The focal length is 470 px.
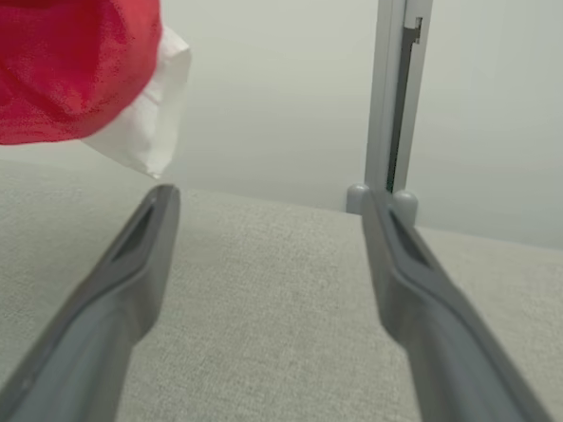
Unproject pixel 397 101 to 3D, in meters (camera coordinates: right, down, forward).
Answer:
(0.168, -0.160, 0.667)

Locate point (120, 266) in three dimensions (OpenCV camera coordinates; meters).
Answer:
(-0.029, 0.010, 0.084)

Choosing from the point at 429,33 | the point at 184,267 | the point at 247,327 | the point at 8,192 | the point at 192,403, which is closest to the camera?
the point at 192,403

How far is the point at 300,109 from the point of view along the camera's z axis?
2.350 feet

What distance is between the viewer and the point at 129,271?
0.083 metres

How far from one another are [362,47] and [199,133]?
31.8cm

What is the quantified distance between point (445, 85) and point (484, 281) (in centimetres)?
34.7

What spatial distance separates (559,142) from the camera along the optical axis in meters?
0.609

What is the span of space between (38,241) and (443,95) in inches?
20.66

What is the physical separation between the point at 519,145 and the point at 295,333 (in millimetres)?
476

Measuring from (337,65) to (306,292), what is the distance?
41.9cm

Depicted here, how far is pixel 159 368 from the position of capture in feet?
0.947

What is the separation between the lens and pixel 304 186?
78.4cm

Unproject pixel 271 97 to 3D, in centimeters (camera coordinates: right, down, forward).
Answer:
(-1.7, -18.1, 72.3)

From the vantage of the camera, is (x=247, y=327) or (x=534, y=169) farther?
(x=534, y=169)

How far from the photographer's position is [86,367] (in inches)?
2.68

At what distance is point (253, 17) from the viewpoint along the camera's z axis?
668mm

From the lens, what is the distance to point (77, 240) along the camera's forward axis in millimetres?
413

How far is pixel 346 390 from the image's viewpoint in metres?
0.276

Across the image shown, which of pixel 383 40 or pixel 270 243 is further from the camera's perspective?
pixel 383 40

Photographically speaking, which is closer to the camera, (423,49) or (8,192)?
(8,192)

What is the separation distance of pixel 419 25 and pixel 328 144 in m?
0.222

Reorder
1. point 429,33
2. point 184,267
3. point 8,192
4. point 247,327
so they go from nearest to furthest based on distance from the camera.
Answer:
point 247,327 → point 184,267 → point 8,192 → point 429,33
